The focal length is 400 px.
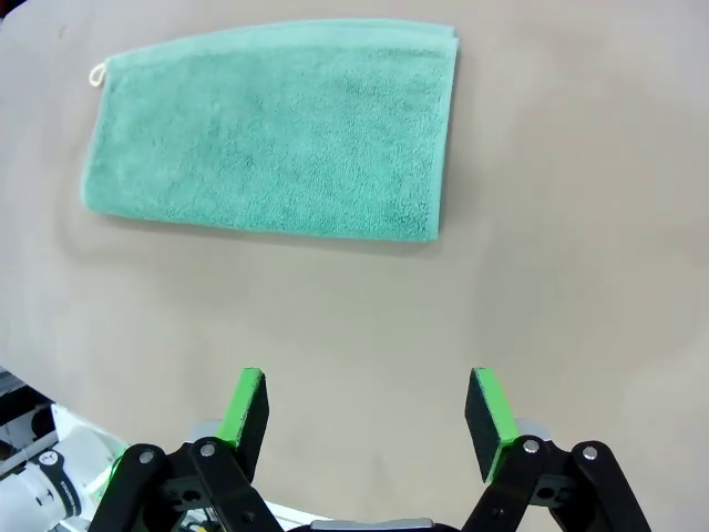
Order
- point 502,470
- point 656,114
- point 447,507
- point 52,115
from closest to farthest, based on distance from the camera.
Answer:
point 502,470, point 656,114, point 447,507, point 52,115

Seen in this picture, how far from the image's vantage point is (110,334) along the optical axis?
37.3cm

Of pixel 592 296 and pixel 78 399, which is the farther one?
pixel 78 399

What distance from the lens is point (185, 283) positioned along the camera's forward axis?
1.115 feet

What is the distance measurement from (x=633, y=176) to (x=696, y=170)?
67mm

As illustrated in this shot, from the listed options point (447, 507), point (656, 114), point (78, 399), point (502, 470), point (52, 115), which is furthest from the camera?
point (78, 399)

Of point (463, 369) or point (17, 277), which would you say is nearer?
point (463, 369)

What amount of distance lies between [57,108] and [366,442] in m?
0.50

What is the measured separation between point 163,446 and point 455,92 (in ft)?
1.45

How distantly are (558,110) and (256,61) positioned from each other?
244 mm

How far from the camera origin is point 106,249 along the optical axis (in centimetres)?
35.8

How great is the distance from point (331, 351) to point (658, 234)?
279mm

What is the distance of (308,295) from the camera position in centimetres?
31.5

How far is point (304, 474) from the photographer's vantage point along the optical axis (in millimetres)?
342

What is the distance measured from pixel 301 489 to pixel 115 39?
50.6 centimetres

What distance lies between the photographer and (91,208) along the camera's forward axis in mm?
341

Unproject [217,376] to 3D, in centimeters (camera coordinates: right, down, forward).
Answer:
(-12.7, 9.2, 34.6)

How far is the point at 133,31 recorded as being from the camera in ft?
1.05

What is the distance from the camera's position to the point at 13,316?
0.42 meters

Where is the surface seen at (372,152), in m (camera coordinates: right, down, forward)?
(0.012, -0.091, 0.289)

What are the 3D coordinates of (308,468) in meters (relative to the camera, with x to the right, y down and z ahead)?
(-0.044, 0.178, 0.340)

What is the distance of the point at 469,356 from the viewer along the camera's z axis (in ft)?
0.96

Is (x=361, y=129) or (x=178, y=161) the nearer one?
(x=361, y=129)
